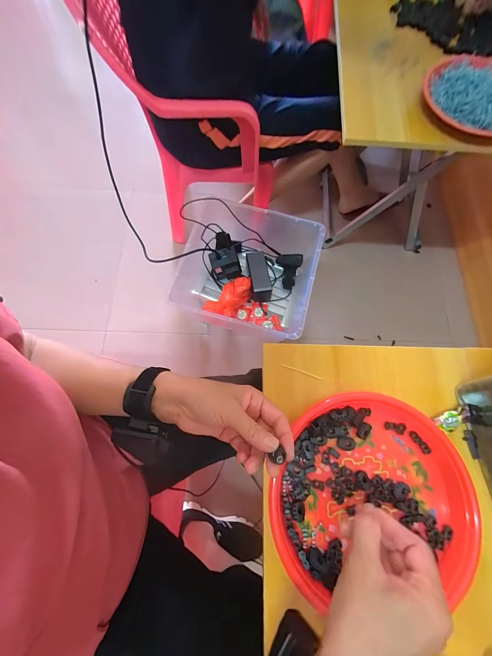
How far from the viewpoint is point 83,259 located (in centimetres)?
172.8

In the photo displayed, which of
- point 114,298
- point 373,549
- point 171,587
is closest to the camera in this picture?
point 373,549

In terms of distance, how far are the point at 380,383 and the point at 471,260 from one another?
95.4 centimetres

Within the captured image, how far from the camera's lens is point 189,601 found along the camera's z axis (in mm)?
380

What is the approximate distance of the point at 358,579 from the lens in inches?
7.99

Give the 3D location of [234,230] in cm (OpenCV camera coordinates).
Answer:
(-3.2, -26.2, 70.9)

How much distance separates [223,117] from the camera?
554 millimetres

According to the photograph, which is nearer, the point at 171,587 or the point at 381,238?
the point at 171,587

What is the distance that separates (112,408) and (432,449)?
1.318 ft

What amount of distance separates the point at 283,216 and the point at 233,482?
76.0 cm

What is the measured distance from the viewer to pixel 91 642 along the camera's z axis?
0.983 feet

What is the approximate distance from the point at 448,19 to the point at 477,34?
74 mm

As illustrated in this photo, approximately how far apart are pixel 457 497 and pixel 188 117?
792 millimetres

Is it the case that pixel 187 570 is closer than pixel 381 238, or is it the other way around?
pixel 187 570

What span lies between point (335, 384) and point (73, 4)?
0.690 meters

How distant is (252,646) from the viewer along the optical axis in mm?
341

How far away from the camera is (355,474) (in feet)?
1.086

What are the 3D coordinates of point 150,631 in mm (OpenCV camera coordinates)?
(-130, 413, 360)

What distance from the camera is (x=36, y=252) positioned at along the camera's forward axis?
5.175 feet

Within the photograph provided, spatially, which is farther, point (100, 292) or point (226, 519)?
point (100, 292)

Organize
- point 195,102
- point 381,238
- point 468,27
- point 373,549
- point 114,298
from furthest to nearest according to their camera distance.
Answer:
point 114,298 → point 381,238 → point 468,27 → point 195,102 → point 373,549

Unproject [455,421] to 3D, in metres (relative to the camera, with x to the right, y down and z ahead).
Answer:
(0.277, 0.124, 0.349)

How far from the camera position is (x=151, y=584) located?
1.291 ft
